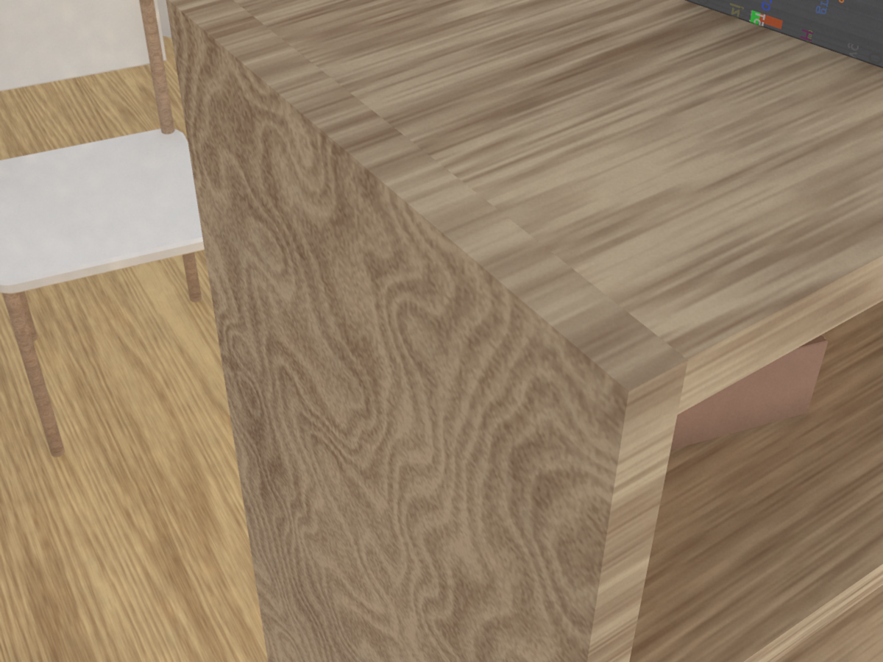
Length of the straight line joining the spot at pixel (115, 363) and the spot at pixel (271, 613) in cm? Just the number. Answer: 225.3
How far from the camera would you say the spot at pixel (428, 351) is in cm? Just the number. Answer: 27.8
For this image, determine the depth of the spot at pixel (251, 543). (in cm) Just the number. Answer: 48.7
How far is the spot at pixel (115, 363) from me, looking through this camera in cm? Just the number. Answer: 266.1
How far is the spot at pixel (683, 421) from me, looking through this camera in cm? Just the number. Answer: 39.1
Is the spot at pixel (240, 535) at less than 100cm from the camera? Reply YES or NO. Answer: NO
